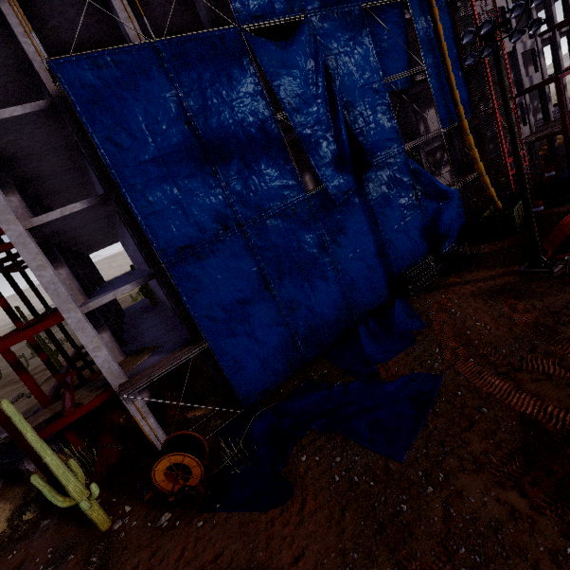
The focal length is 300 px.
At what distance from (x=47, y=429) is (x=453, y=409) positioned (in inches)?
624

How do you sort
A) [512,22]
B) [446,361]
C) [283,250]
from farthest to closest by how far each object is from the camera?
[512,22] → [283,250] → [446,361]

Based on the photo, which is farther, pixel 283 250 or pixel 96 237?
pixel 96 237

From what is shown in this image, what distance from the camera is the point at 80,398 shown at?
46.5ft

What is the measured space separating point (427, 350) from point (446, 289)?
5.65 meters

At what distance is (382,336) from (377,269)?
4.57 m

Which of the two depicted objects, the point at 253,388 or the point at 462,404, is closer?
the point at 462,404

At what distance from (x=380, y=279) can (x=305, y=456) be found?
36.9 feet

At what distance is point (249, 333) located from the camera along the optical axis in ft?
48.1

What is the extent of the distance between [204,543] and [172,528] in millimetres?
1662

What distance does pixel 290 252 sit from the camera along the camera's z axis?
1549 centimetres

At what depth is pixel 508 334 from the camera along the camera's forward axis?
40.2ft

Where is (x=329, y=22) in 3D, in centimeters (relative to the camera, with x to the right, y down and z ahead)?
(230, -1375, 1583)

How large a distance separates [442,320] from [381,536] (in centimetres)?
1001

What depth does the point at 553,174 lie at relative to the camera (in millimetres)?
24498

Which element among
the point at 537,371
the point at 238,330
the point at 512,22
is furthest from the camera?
the point at 512,22

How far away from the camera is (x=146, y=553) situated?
10.0 meters

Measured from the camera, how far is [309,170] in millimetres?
22604

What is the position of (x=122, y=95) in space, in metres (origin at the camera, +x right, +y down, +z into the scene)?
(-6.28, -7.35, 11.61)

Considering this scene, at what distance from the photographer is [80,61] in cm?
1094

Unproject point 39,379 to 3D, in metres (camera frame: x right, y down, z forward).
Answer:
(-41.35, 15.82, 50.50)

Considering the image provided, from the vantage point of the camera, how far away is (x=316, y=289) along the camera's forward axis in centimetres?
1638

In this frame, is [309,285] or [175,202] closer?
[175,202]
